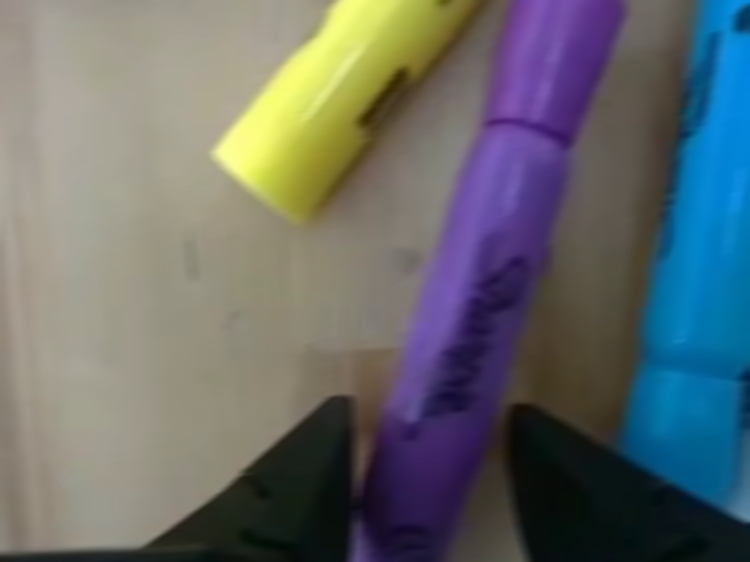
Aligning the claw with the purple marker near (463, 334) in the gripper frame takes 2 mm right and 21 mm up.
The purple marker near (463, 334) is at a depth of 94 mm.
